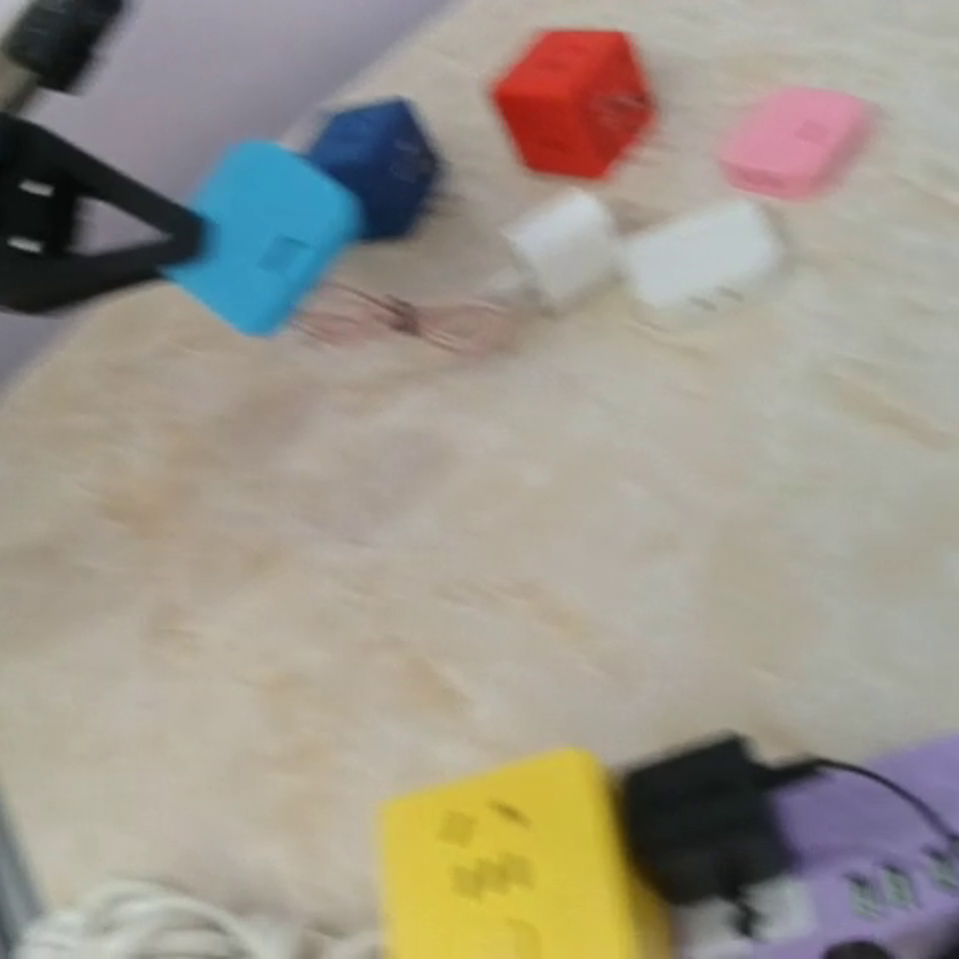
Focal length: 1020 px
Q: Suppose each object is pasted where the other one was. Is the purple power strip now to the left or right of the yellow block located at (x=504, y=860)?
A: Left.
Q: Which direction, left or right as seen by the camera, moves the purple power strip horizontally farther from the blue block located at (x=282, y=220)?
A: Right.
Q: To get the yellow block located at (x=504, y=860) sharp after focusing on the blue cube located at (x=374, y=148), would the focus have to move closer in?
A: Yes.
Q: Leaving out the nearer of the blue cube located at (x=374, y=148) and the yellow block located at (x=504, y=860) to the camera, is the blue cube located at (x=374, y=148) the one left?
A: Yes.
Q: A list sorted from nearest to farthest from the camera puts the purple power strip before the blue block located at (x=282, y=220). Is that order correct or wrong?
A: Correct.
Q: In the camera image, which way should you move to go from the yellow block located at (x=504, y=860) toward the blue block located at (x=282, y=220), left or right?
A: Left.
